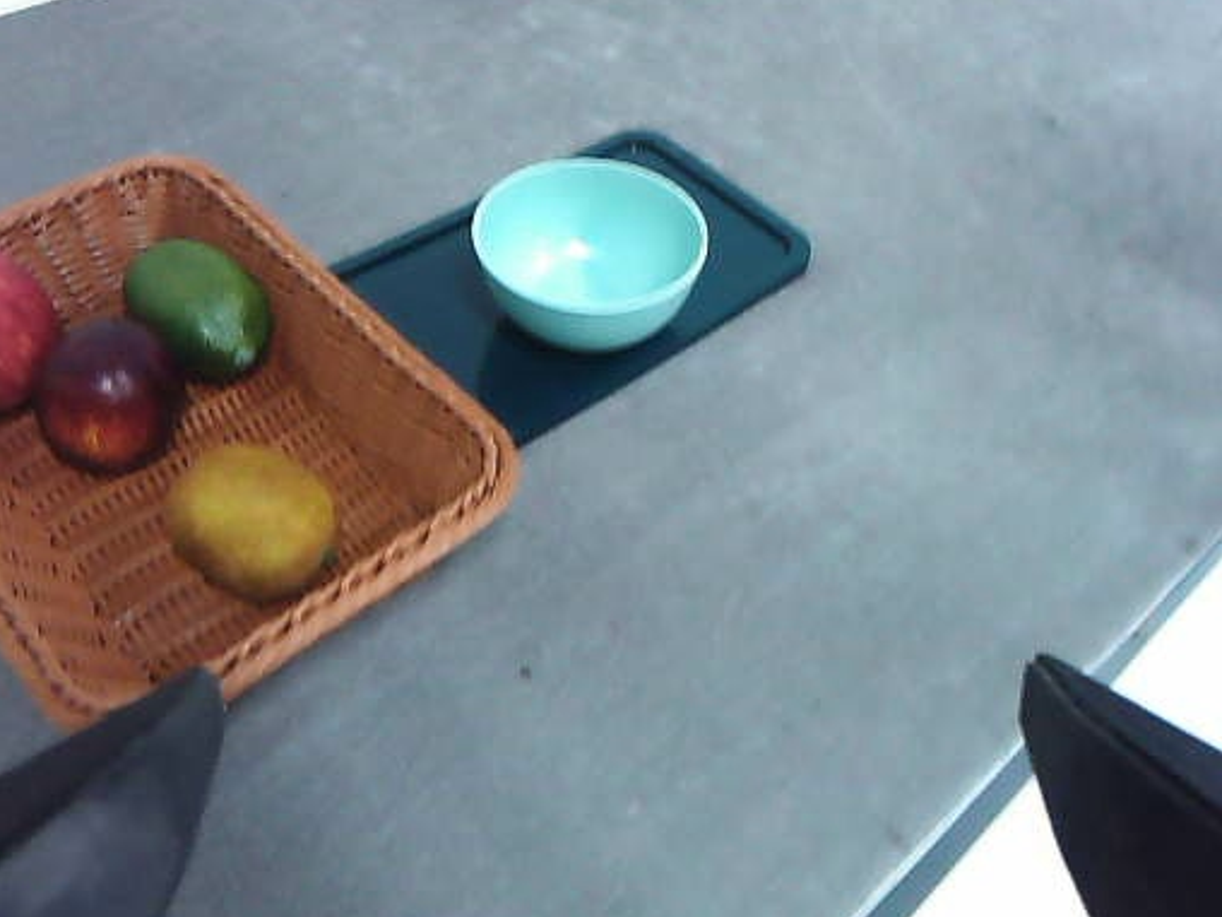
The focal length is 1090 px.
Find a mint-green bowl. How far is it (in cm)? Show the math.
Position in the image: (590, 246)
Edges: (477, 253), (706, 253)
Span in the image = 706 - 477 = 229 px
Actual span ≈ 11.8 cm
Distance = focal length · actual span / span in the image = 1090 · 11.8 / 229 = 56.2 cm
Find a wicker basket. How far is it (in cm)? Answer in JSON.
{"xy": [56, 549], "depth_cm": 46.5}
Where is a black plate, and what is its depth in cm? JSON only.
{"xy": [419, 277], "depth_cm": 60.9}
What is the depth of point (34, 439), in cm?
50.4
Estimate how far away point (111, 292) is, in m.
0.566
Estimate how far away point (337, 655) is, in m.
0.454
